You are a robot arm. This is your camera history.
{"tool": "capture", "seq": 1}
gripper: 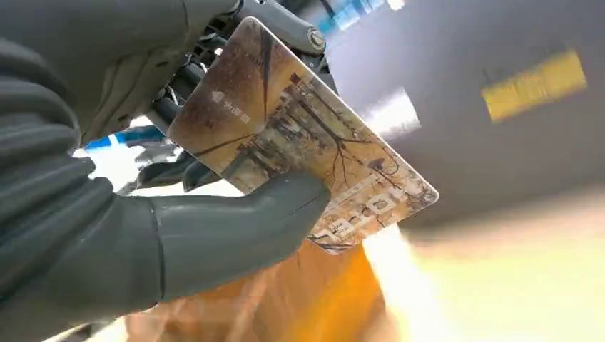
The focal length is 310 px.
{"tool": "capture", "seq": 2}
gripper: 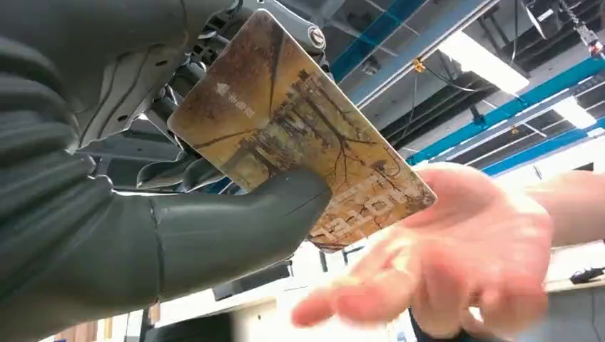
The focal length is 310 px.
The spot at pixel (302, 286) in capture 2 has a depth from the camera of 422 millimetres.
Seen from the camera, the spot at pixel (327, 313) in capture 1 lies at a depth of 198 millimetres.
